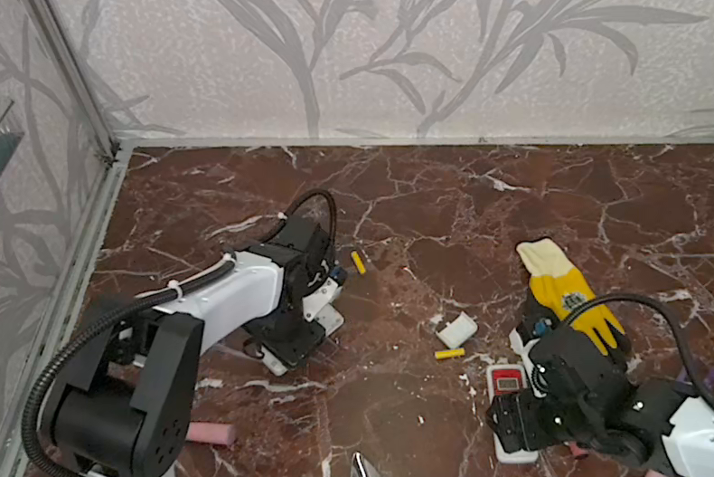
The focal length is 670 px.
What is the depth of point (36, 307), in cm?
106.3
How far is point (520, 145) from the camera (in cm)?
125.0
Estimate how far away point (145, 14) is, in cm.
108.0
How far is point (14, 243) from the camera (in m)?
1.008
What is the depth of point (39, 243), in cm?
108.3
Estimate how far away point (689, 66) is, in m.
1.177
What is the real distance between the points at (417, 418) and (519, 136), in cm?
60.3
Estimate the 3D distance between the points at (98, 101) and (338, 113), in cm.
43.1
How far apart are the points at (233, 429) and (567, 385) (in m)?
0.453
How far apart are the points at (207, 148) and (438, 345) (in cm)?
59.4
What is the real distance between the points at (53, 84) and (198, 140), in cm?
26.8
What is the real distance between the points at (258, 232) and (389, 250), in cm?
22.3
